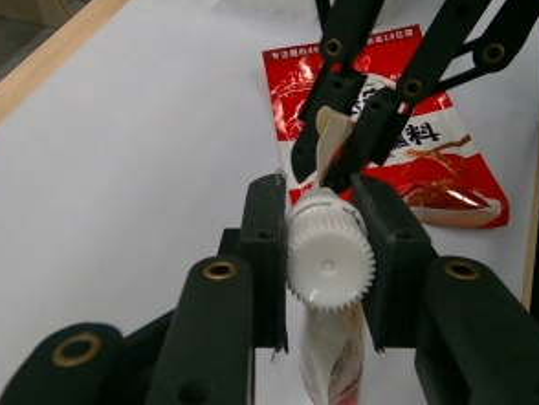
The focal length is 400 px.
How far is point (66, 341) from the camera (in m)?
0.059
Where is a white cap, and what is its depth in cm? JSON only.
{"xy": [329, 248], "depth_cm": 8.4}
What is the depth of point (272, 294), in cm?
7.9
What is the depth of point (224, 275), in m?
0.072
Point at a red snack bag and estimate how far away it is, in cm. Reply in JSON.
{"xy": [435, 171], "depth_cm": 29.2}
